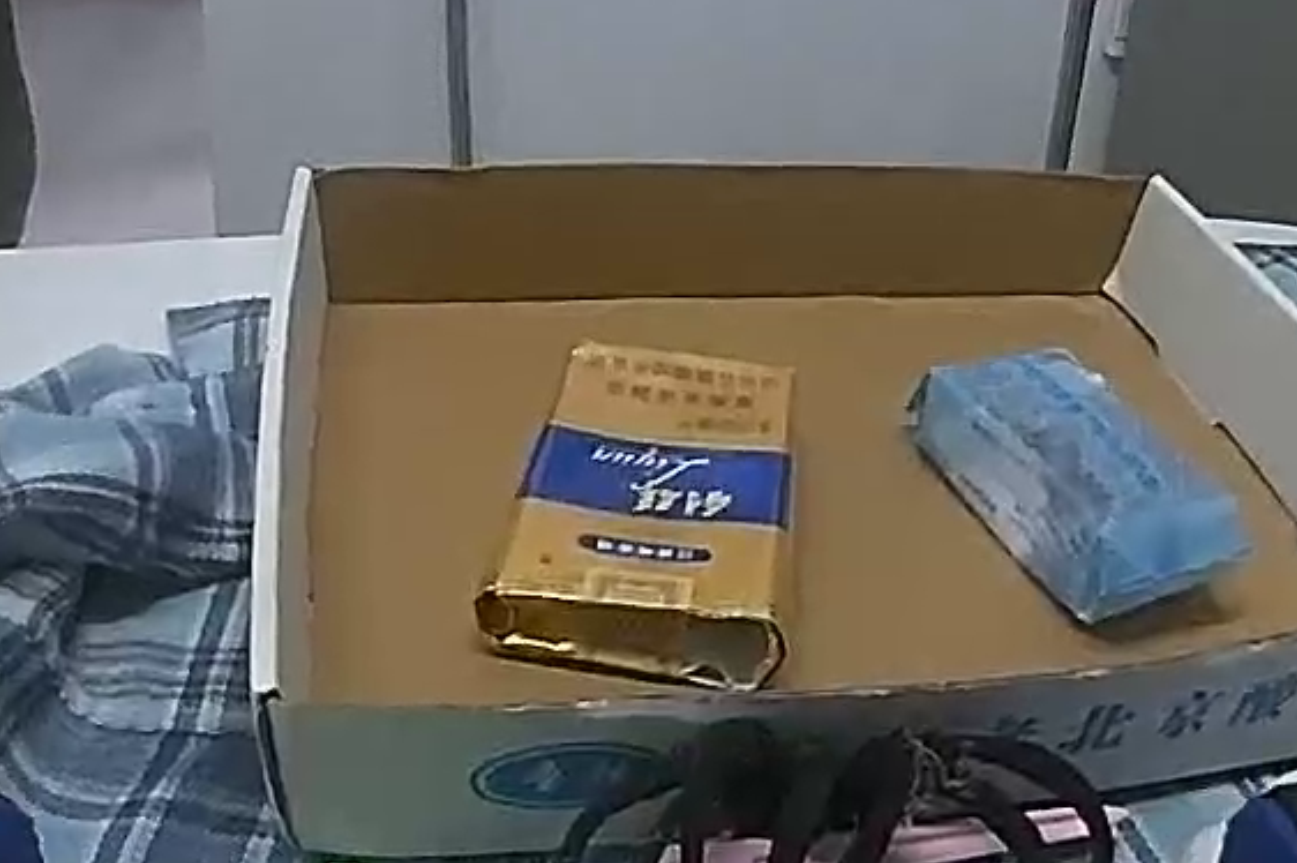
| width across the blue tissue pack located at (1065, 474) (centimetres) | 4 |
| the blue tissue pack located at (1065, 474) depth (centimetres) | 30 |
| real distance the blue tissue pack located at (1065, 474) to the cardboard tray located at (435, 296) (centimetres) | 17 |
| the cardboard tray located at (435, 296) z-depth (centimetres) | 37 |
